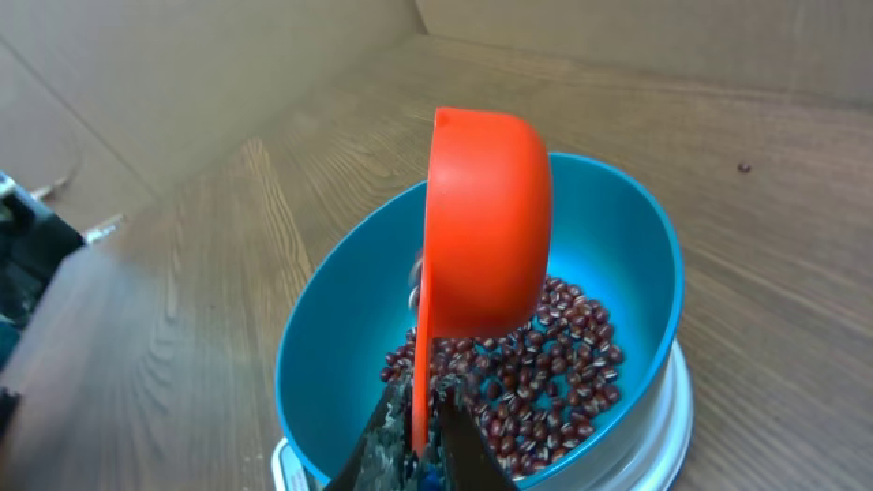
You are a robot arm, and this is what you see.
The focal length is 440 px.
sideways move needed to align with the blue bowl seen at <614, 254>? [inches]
3.2 inches right or so.

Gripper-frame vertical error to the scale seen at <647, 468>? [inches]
Move 3.1 inches down.

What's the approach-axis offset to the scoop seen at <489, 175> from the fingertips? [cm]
Approx. 2.4 centimetres.

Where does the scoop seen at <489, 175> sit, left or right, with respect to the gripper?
It's right for the scoop seen at <489, 175>.

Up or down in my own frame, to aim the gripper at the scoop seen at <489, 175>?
Shift up.

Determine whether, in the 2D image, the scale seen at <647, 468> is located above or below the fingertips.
The scale seen at <647, 468> appears below the fingertips in the 2D image.

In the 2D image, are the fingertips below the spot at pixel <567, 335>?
Yes.

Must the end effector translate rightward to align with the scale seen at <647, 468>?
Yes

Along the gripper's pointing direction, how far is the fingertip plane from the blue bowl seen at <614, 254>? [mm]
110 millimetres ahead.

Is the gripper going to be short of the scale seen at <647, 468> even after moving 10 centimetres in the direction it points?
No

